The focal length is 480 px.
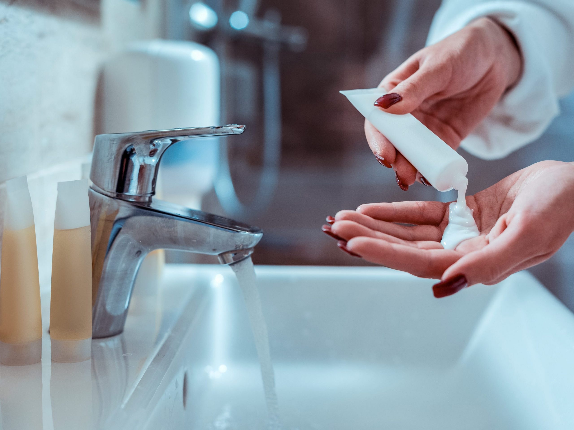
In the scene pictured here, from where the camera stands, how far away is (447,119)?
50 centimetres

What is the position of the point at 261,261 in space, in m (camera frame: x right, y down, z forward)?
(-0.07, 0.13, 1.33)

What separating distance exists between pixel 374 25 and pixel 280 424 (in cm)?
114

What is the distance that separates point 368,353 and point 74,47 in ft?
1.47

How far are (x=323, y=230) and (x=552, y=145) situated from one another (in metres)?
1.15

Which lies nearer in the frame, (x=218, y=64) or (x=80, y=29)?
(x=80, y=29)

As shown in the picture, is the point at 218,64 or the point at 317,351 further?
the point at 218,64

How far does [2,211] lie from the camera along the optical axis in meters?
0.36

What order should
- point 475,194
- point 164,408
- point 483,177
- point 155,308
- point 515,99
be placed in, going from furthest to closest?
1. point 483,177
2. point 515,99
3. point 155,308
4. point 475,194
5. point 164,408

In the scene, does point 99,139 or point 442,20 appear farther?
point 442,20

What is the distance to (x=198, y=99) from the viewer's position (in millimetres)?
566

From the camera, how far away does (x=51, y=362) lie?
34cm

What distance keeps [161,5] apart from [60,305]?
65cm

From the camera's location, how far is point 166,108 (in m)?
0.55

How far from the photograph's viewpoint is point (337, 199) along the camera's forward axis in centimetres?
140

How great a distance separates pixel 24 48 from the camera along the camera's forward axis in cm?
39

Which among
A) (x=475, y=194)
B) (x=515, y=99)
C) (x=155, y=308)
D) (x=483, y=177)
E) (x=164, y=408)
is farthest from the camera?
(x=483, y=177)

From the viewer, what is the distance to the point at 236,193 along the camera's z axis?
1406mm

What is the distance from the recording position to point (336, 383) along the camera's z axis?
19.8 inches

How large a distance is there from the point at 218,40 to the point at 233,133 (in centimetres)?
107

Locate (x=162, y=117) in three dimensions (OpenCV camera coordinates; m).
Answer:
(-0.14, -0.11, 0.55)

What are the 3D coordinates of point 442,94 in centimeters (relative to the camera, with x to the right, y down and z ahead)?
(15, -12, 46)

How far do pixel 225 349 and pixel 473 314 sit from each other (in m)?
0.28
